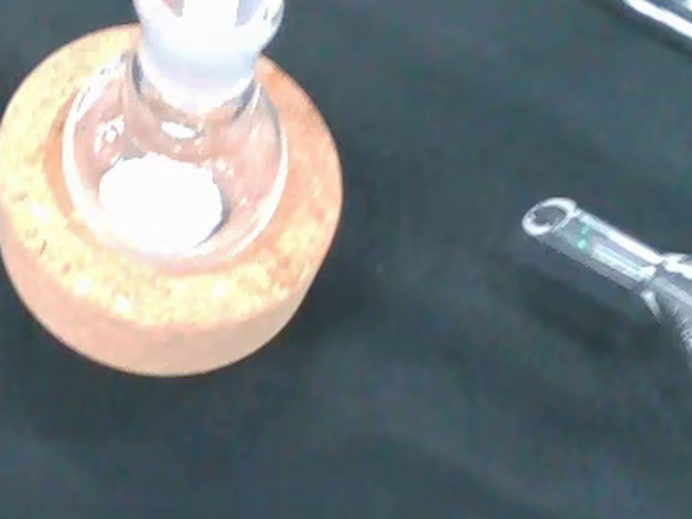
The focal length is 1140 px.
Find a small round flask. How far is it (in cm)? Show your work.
Location: (172, 140)
Endpoints: (102, 68), (282, 134)
Size in pixels = √((282 − 102)² + (134 − 68)²) = 192 px
Actual size ≈ 4.2 cm
Distance = focal length × actual size ÷ size in pixels = 1140 × 4.2 ÷ 192 = 24.9 cm
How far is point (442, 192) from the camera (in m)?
0.310
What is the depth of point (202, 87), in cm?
22.6
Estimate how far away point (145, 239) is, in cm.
25.2
